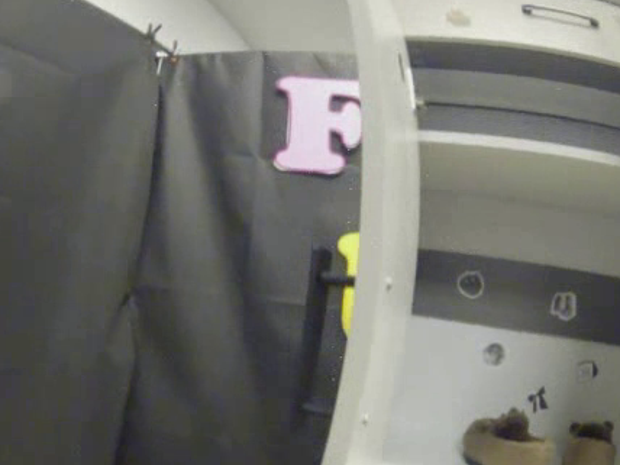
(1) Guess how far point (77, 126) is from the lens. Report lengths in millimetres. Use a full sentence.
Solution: Along the camera's viewing axis, point (77, 126) is 973mm out.
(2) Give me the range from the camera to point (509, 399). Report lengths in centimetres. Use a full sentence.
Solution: From where the picture was taken, point (509, 399) is about 71.3cm away.
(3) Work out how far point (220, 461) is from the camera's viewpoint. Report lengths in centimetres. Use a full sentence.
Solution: The estimated depth of point (220, 461) from the camera is 105.1cm.
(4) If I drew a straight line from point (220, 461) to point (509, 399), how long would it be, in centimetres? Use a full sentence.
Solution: Measured in 3D, the distance from point (220, 461) to point (509, 399) is 76.6cm.
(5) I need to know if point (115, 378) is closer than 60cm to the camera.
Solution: no
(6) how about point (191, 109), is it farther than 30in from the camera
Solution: yes
